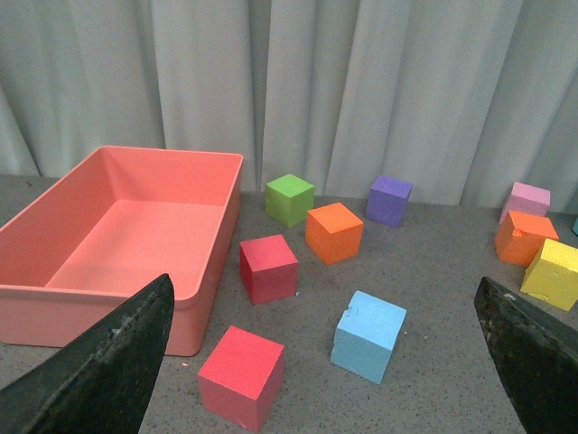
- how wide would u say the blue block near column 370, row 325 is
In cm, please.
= 5.7
